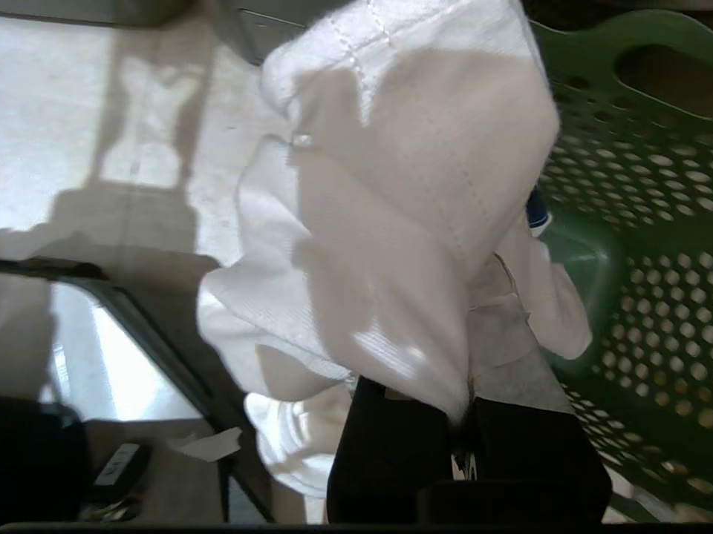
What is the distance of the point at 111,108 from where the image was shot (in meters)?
0.619

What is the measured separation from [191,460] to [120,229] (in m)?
0.345

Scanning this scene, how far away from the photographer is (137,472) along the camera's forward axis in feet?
1.203

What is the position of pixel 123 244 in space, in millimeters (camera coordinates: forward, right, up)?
(616, -284, 28)

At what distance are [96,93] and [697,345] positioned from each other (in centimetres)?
73.3

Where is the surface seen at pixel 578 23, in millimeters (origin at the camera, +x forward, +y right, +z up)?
(318, 152, 168)

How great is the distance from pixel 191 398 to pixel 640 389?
17.85 inches

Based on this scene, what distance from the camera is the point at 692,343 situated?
449 millimetres

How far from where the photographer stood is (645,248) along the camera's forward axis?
1.809 feet

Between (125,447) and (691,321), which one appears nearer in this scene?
(125,447)

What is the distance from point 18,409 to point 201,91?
0.407m

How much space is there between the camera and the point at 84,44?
0.620 metres

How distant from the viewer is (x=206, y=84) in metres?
0.619

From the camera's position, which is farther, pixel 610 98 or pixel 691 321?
pixel 691 321

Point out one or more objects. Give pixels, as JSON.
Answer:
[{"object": "white garment", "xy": [397, 222]}]

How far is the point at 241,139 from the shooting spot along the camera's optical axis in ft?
2.023

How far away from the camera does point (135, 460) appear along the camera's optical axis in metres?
0.371

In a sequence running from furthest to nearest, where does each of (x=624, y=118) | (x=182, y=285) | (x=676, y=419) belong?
(x=182, y=285), (x=676, y=419), (x=624, y=118)
